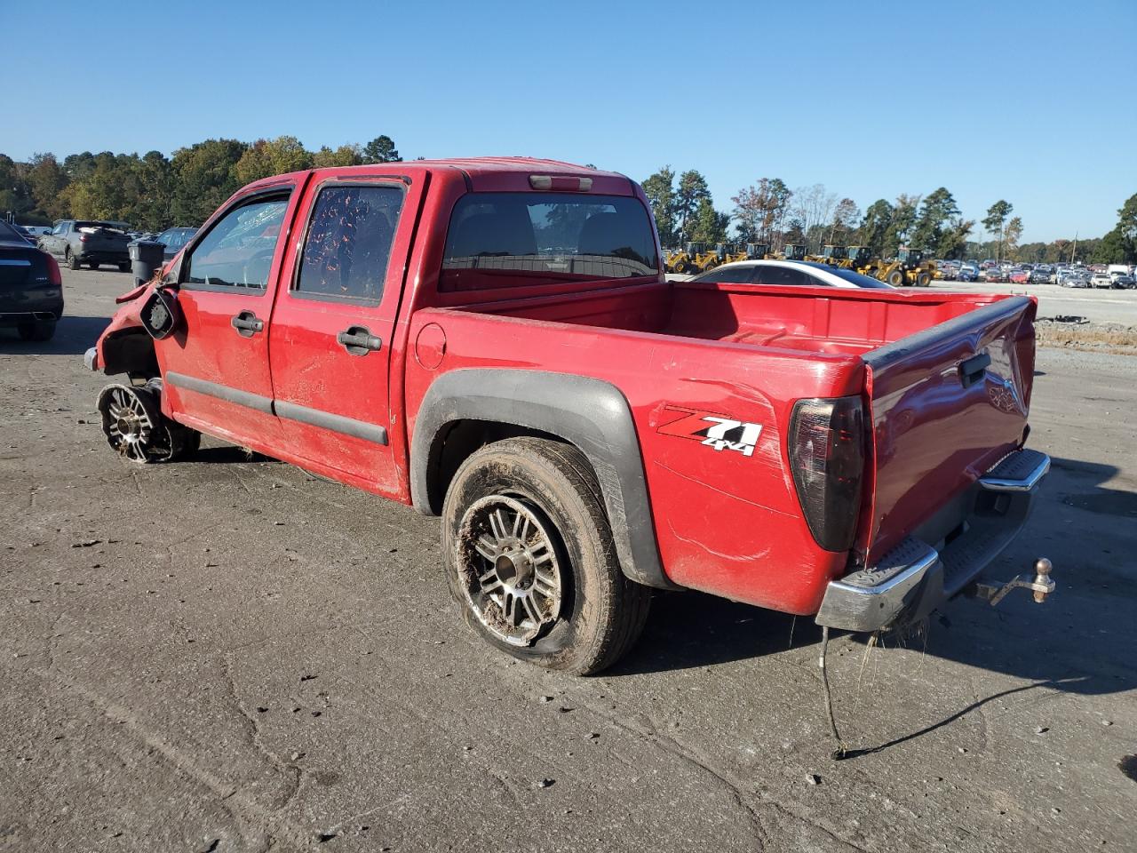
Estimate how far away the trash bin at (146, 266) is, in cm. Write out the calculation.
Edges: (140, 239), (140, 286)
Physical size ≈ 30.0 cm
Size in the image = 286 − 239 = 47 px
Focal length ≈ 810 px
Depth = focal length × physical size ÷ size in the image = 810 × 30.0 ÷ 47 = 517.0 cm
